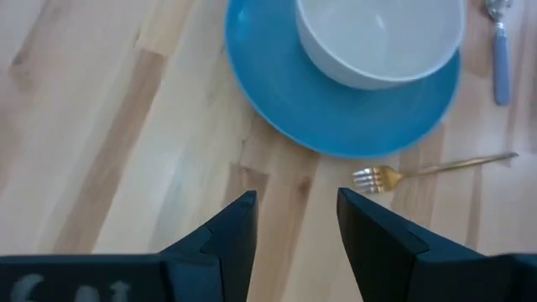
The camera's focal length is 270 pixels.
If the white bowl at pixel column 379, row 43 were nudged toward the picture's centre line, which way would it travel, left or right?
left
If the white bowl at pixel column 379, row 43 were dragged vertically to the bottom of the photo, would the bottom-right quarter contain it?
yes
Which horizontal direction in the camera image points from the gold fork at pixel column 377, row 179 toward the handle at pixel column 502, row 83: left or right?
right
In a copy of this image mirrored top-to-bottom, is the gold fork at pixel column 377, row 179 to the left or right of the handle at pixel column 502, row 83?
left
